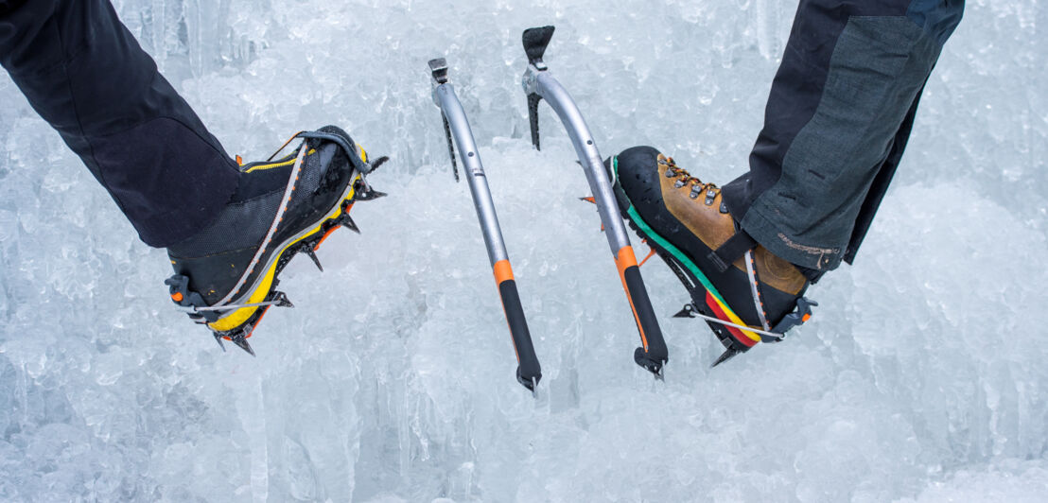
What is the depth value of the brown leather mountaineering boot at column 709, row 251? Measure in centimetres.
around 120.8 centimetres

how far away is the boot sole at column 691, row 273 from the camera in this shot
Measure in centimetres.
around 124.5 centimetres

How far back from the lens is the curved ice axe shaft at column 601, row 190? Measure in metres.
around 1.226 metres

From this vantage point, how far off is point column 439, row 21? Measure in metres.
around 1.571 metres

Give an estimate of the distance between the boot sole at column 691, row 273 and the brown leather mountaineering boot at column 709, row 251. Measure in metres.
around 0.050 metres

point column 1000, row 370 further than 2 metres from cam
nope

